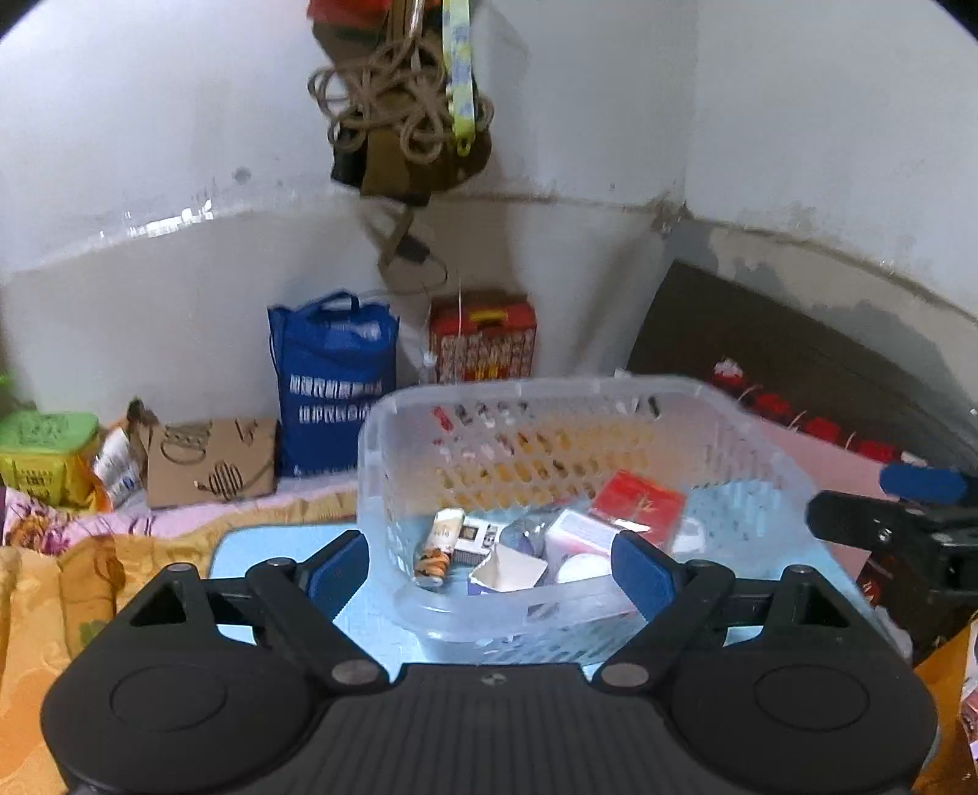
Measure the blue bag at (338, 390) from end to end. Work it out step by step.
True span ≈ 36.3 cm
Edges: (331, 293), (344, 470)
Span in pixels = √((344 − 331)² + (470 − 293)²) = 177 px
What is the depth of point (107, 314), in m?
0.648
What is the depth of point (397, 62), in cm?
51.1
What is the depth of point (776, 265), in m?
0.928
